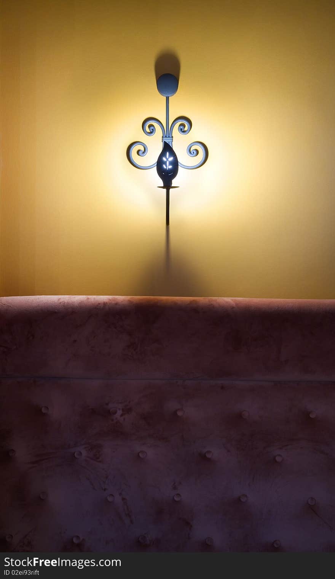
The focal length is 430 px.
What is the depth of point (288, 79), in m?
1.434
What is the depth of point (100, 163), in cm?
145.9
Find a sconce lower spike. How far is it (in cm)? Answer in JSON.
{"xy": [168, 206], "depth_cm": 144.2}
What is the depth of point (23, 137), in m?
1.458
